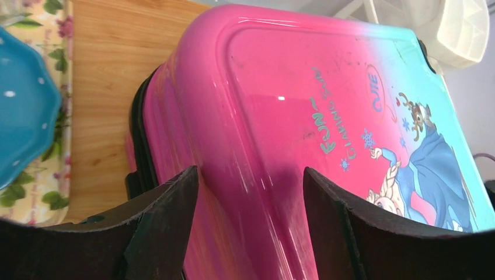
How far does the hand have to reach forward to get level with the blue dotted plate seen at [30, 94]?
Along where the gripper points, the separation between its tips and the blue dotted plate seen at [30, 94] is 0.13 m.
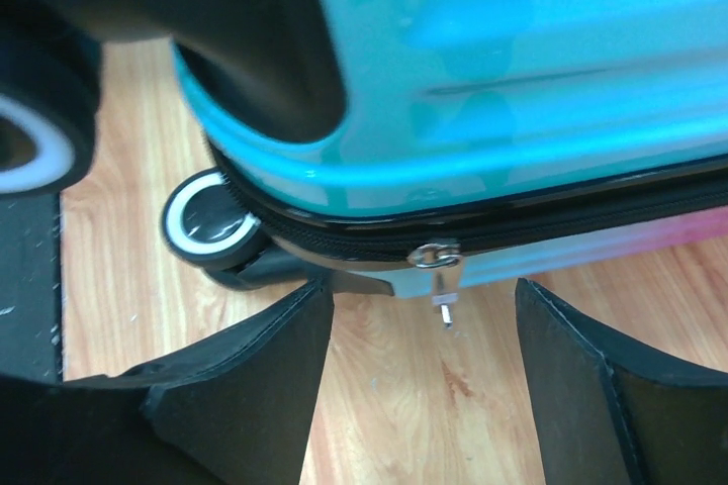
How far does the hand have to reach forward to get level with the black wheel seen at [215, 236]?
Along where the gripper points, the separation between its tips and the black wheel seen at [215, 236] is 0.05 m.
